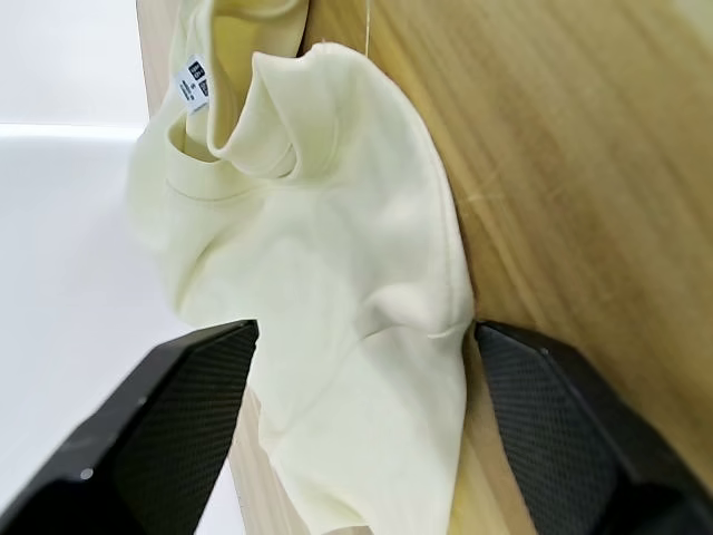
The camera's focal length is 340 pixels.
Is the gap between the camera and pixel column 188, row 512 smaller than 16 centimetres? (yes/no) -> Yes.
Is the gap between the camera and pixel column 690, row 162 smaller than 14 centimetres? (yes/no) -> Yes.
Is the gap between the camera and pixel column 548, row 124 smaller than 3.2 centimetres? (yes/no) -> No.
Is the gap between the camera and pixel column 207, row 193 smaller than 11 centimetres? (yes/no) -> No.
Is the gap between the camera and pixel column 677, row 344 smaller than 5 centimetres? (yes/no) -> No.
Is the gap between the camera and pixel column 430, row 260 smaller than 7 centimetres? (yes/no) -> No.
